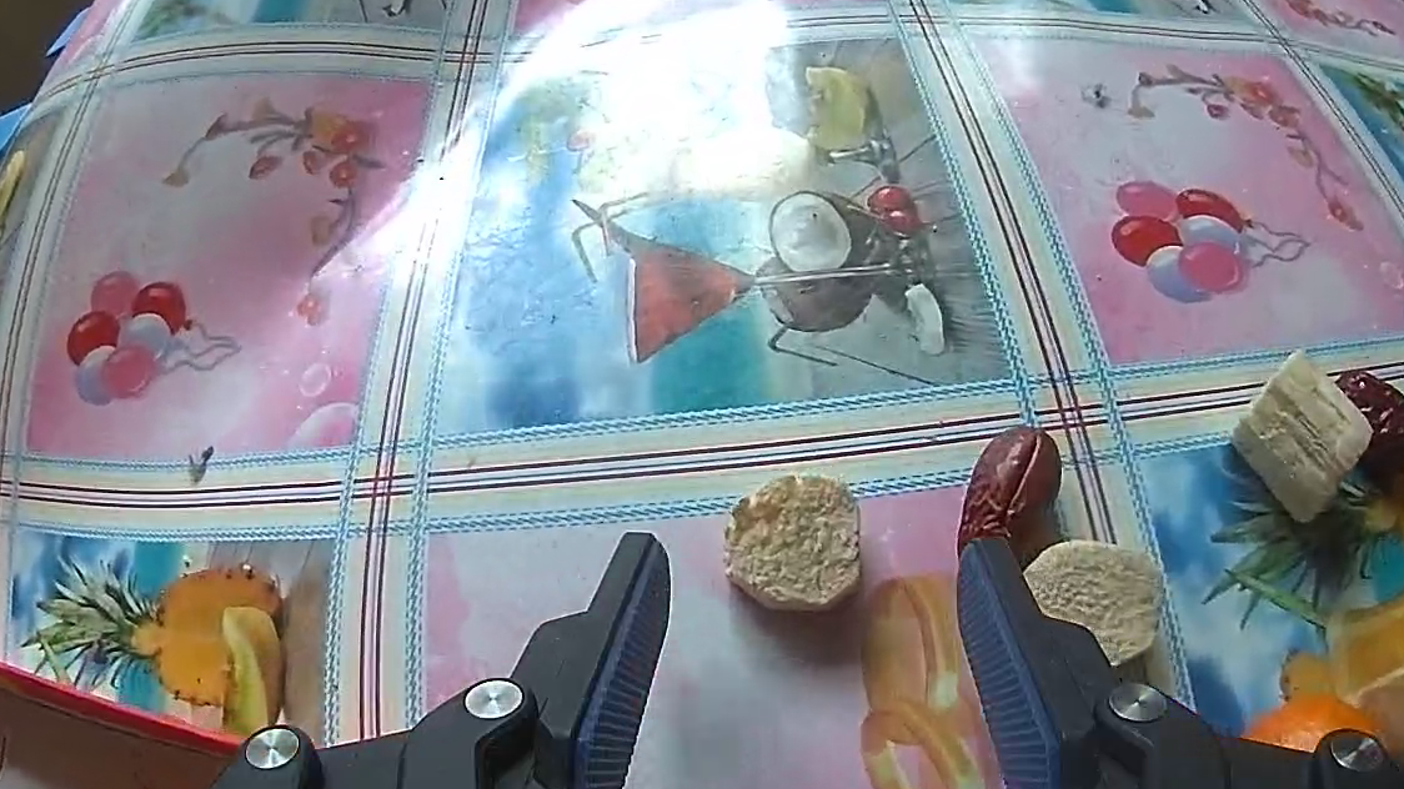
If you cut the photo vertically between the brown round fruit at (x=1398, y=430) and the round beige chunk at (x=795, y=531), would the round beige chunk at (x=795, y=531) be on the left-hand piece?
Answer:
yes
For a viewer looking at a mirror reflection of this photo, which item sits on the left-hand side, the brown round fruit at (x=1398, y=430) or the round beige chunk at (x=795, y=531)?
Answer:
the brown round fruit
